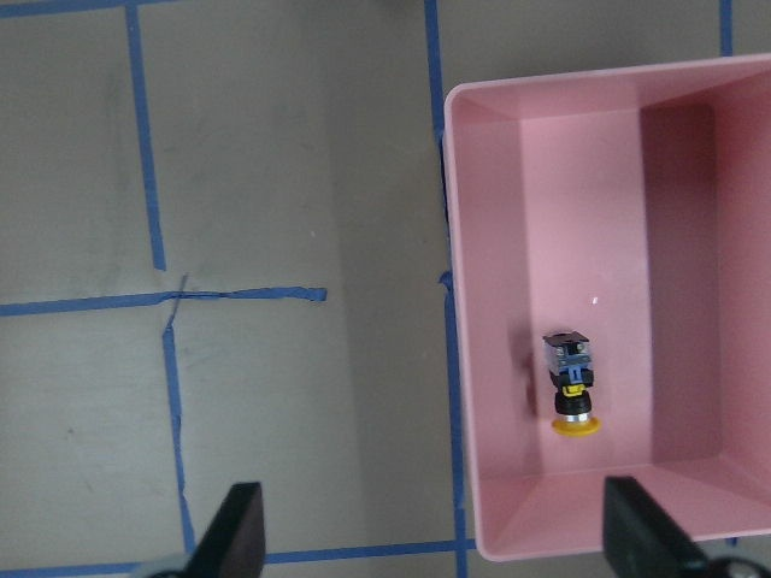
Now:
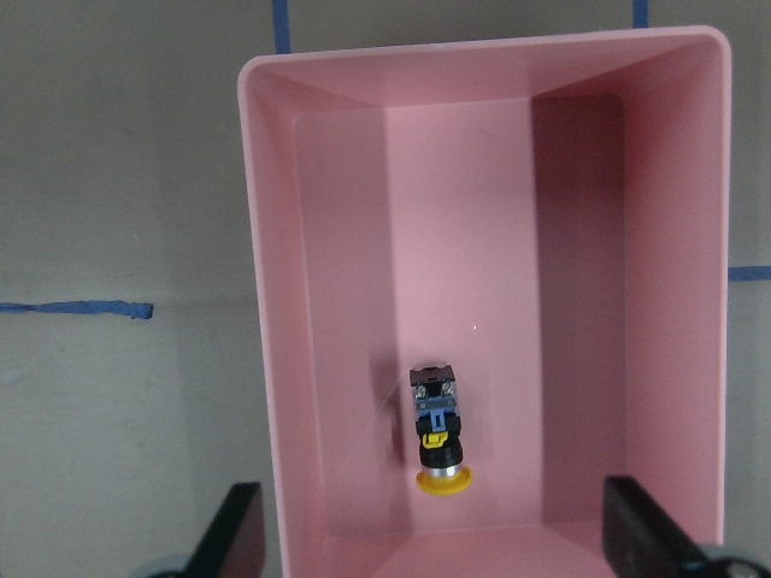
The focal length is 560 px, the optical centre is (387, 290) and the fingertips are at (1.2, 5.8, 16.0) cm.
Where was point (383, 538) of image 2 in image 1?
[521, 480]
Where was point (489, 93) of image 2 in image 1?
[605, 106]
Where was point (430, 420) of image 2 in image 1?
[569, 375]
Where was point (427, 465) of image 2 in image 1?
[562, 413]
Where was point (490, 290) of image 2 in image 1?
[607, 269]
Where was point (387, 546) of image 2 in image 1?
[524, 486]
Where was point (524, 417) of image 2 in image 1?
[636, 374]
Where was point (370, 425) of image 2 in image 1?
[508, 384]
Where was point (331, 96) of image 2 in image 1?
[489, 113]
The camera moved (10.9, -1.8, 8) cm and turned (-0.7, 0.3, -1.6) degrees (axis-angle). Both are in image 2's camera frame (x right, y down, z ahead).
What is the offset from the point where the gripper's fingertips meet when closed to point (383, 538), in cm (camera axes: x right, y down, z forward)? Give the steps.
Match in image 1: (521, 480)
Lens distortion: small
Corrected for the turn = (521, 480) rotated by (0.7, -0.3, 1.6) degrees = (512, 476)
Parallax in x = 512 - 383 = 129 px
Pixels from centre = 512 - 387 = 125 px
Depth = (focal length * move right - pixels from centre * move ahead) / parallax = (560 * 10.9 - 125 * 8) / 129 = (6104 - 1000) / 129 = 5104 / 129 = 39.6 cm
Right of the camera = (x - centre x) * depth / focal length = (383 - 387) * 39.6 / 560 = -0.3 cm
Down from the camera = (y - centre y) * depth / focal length = (538 - 290) * 39.6 / 560 = 17.5 cm
From the fingertips = (right, down, depth) - fingertips = (-0.3, 17.5, 39.6) - (1.2, 5.8, 16.0) = (-1.5, 11.7, 23.6) cm
If I closed now, would that point be between the fingertips? no
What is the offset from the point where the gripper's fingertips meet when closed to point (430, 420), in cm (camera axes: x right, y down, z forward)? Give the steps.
Match in image 1: (569, 375)
Lens distortion: small
Corrected for the turn = (569, 375) rotated by (0.7, -0.3, 1.6) degrees = (563, 373)
Parallax in x = 563 - 430 = 133 px
Pixels from centre = 563 - 387 = 176 px
Depth = (focal length * move right - pixels from centre * move ahead) / parallax = (560 * 10.9 - 176 * 8) / 133 = (6104 - 1408) / 133 = 4696 / 133 = 35.3 cm
Right of the camera = (x - centre x) * depth / focal length = (430 - 387) * 35.3 / 560 = 2.7 cm
Down from the camera = (y - centre y) * depth / focal length = (420 - 290) * 35.3 / 560 = 8.2 cm
From the fingertips = (right, down, depth) - fingertips = (2.7, 8.2, 35.3) - (1.2, 5.8, 16.0) = (1.5, 2.4, 19.3) cm
If I closed now, would that point be between the fingertips? no
